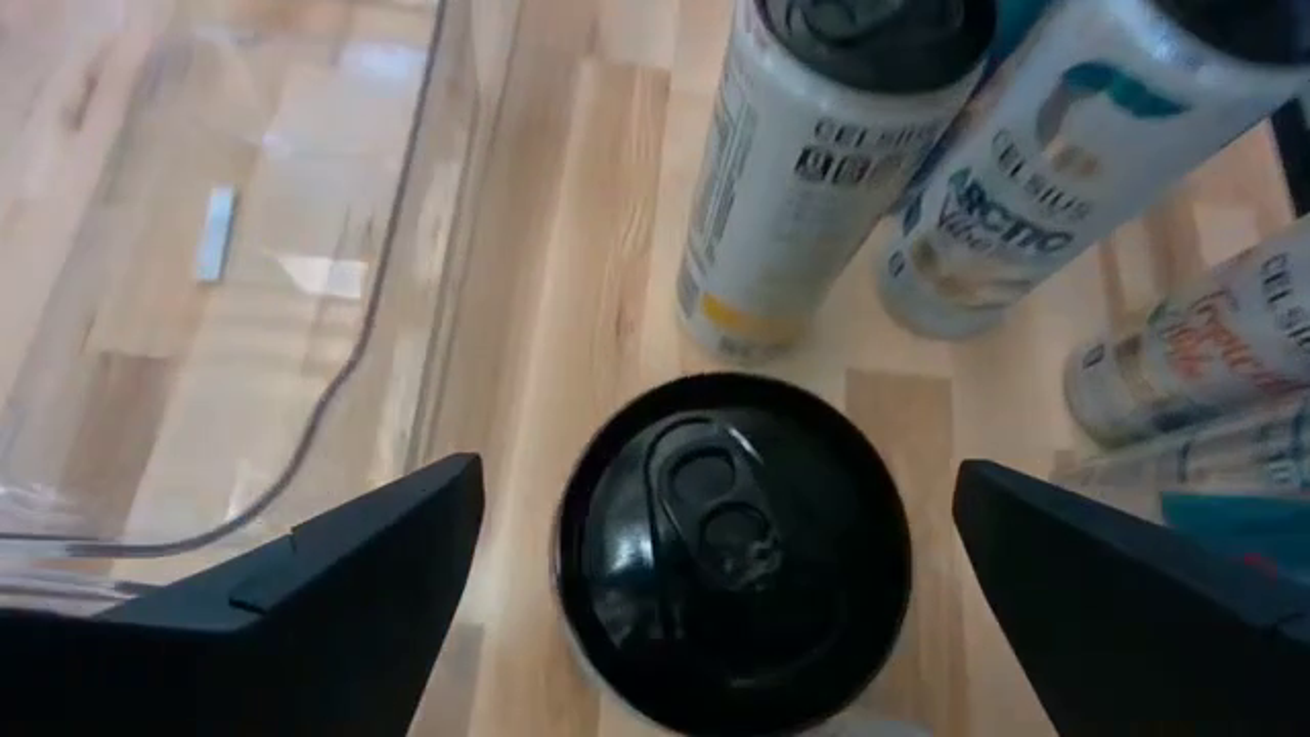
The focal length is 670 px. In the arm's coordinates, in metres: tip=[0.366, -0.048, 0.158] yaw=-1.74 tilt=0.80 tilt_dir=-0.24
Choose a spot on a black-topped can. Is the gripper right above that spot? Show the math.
Black-topped can: at (731, 537)
Spot straight below the gripper: (711, 509)
Offset right in the picture ~ 0.003 m
Offset up in the picture ~ -0.006 m
Picture right, in the arm's axes = (cos(yaw), sin(yaw)) = (cos(-1.74), sin(-1.74)) = (-0.168, -0.986)
Picture up, in the arm's axes = (-sin(yaw), cos(yaw)) = (0.986, -0.168)
Move = offset right * picture right + offset up * picture up = 0.003 * (-0.168, -0.986) + (-0.006) * (0.986, -0.168) = (-0.006, -0.002) m
New position = tip + move = (0.366, -0.048) + (-0.006, -0.002) = (0.360, -0.050) m
Distance to move = sqrt((-0.006)**2 + (-0.002)**2) = 0.006 m
Lined up (within 0.02 m)? 0.006 < 0.02, so yes
